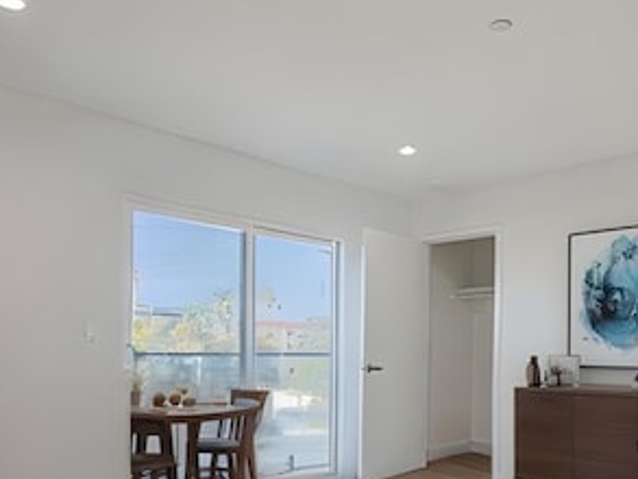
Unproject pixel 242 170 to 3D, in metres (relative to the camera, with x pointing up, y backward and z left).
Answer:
(0.44, -5.02, 0.50)

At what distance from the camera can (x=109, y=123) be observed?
14.4 feet

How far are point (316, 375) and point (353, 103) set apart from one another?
7.83 ft

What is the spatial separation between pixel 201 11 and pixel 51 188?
1.60 meters

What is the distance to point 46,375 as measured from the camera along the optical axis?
397 cm

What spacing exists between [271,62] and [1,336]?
198cm

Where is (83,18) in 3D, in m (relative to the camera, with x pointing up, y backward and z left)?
(0.88, -3.17, 0.94)

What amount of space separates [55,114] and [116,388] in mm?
1555

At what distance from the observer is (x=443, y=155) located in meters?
4.76

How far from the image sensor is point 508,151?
15.1 feet

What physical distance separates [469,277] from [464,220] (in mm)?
1692

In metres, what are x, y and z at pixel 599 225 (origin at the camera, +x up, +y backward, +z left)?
(0.10, -4.64, -1.90)

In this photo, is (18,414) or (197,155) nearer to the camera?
(18,414)

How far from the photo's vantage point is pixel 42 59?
3.61 metres

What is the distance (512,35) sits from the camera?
3.03m

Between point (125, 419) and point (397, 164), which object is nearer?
point (125, 419)

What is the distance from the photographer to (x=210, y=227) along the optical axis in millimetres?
4940

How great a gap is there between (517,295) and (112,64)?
308 centimetres

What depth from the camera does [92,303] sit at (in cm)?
420

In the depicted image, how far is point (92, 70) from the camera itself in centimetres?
371

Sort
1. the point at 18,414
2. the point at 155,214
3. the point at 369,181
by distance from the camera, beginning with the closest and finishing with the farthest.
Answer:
the point at 18,414
the point at 155,214
the point at 369,181

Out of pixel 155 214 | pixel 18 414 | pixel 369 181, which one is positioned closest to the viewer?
pixel 18 414

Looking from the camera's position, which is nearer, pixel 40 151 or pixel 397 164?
pixel 40 151
